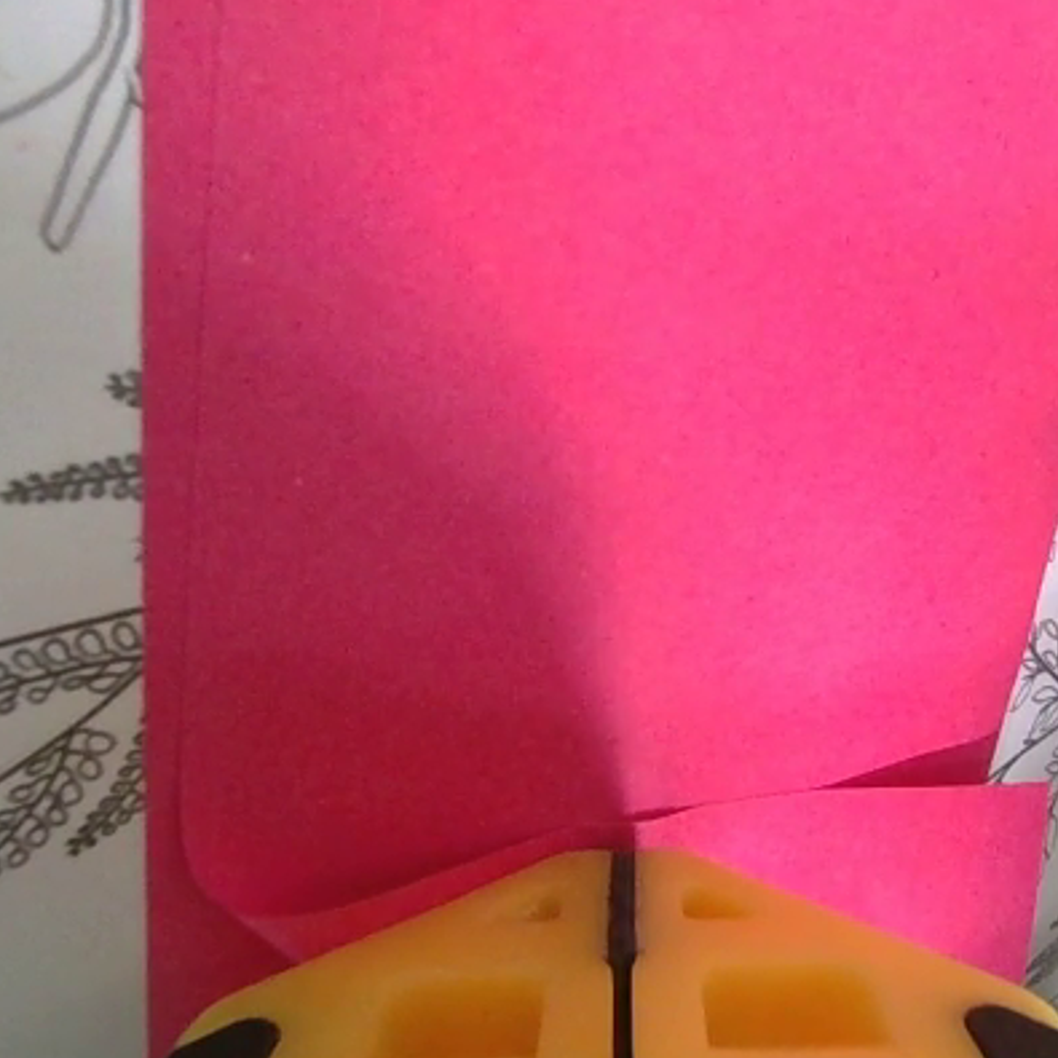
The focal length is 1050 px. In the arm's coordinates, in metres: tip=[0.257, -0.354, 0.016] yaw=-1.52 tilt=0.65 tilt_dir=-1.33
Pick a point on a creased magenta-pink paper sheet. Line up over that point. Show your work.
Creased magenta-pink paper sheet: at (636, 239)
Going straight down, the gripper lands at: (612, 889)
Error right in the image ≈ 0.001 m
Error up in the image ≈ 0.057 m
Image right, in the arm's axes = (cos(yaw), sin(yaw)) = (cos(-1.52), sin(-1.52)) = (0.051, -0.999)
Image up, in the arm's axes = (-sin(yaw), cos(yaw)) = (0.999, 0.051)
Move = error right × image right + error up × image up = 0.001 × (0.051, -0.999) + 0.057 × (0.999, 0.051) = (0.057, 0.002) m
Goal = tip + move = (0.257, -0.354) + (0.057, 0.002) = (0.314, -0.352) m
Distance to move = √(0.057² + 0.002²) = 0.057 m
Already lined up (within 0.02 m)? 0.057 ≥ 0.02, so no
